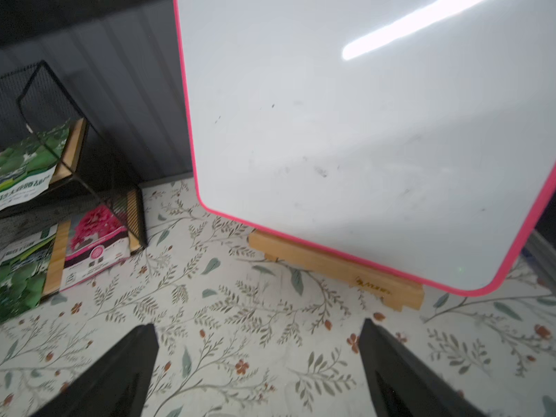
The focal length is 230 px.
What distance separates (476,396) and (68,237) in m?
0.624

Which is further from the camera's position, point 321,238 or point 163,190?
point 163,190

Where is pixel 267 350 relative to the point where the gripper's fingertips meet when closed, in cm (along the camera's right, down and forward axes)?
(-0.7, 10.5, 18.0)

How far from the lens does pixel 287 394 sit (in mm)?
247

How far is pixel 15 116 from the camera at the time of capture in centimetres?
40.6

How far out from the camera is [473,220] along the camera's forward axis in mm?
209

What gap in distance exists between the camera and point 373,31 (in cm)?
19.1

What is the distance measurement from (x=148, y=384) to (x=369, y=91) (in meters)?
0.235

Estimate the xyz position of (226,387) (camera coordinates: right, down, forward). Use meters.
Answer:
(-0.058, 0.184, 0.256)

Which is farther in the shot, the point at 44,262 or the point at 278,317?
the point at 44,262

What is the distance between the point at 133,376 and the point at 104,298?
1.148ft

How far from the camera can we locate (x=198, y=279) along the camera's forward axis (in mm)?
341

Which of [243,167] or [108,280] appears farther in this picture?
[108,280]

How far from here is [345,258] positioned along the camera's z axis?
276mm

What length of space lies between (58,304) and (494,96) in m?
0.565

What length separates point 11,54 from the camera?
342 millimetres

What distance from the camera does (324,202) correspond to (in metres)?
0.264

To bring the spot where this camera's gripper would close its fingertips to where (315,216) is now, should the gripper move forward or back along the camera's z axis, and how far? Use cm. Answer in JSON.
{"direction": "forward", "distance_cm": 17.9}

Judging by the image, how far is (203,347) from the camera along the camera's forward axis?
285 mm

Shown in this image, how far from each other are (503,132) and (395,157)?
0.068m

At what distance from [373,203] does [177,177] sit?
423 millimetres

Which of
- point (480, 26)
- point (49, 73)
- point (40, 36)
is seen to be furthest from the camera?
point (49, 73)

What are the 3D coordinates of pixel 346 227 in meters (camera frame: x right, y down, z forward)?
(0.074, 0.019, 0.262)

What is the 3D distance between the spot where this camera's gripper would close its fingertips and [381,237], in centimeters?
19.1

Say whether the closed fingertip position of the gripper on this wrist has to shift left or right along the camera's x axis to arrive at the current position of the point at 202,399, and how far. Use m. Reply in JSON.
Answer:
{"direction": "left", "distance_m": 0.076}

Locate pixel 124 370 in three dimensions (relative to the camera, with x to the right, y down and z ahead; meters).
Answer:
(-0.047, 0.046, 0.069)

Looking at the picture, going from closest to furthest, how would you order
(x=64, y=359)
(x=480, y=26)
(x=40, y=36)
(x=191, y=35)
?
(x=480, y=26)
(x=191, y=35)
(x=64, y=359)
(x=40, y=36)
